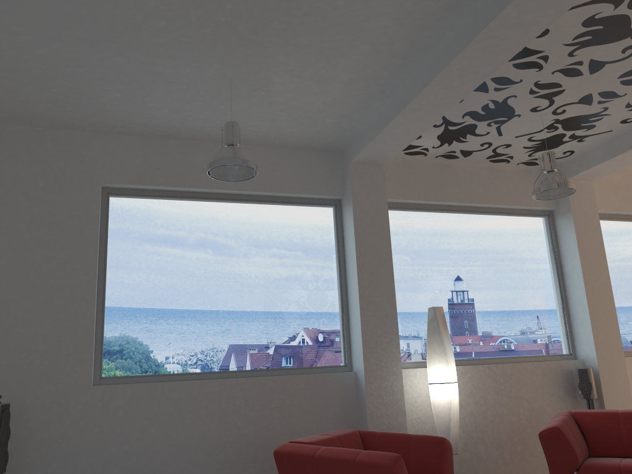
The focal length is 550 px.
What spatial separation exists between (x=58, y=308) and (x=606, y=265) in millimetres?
5887

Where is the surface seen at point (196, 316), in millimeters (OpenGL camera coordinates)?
(-1121, -745, -5139)

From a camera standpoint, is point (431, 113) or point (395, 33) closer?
point (395, 33)

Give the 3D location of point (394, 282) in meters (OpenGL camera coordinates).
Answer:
(0.84, -0.49, -5.88)

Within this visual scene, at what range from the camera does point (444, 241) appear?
6202mm

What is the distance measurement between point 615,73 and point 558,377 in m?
3.30

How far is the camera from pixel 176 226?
17.3 feet

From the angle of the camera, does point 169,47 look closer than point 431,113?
Yes

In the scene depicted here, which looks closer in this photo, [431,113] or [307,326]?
[431,113]

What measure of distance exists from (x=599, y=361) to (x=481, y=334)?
1343 millimetres

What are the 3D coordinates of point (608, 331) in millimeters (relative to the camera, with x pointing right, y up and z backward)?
(3314, -1067, -6207)

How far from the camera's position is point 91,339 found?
469 cm

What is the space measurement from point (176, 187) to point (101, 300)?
124 centimetres

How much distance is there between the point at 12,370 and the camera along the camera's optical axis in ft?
14.6

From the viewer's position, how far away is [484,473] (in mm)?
5525

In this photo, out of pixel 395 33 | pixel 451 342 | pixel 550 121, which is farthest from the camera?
pixel 451 342

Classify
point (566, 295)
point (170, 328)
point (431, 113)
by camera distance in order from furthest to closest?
point (566, 295) > point (170, 328) > point (431, 113)

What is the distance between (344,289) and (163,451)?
7.47 feet

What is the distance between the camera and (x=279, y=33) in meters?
3.79

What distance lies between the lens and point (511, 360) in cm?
606

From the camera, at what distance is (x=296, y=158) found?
18.8ft

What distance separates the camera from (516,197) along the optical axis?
6516 mm

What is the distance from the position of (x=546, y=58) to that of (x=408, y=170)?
6.92 ft
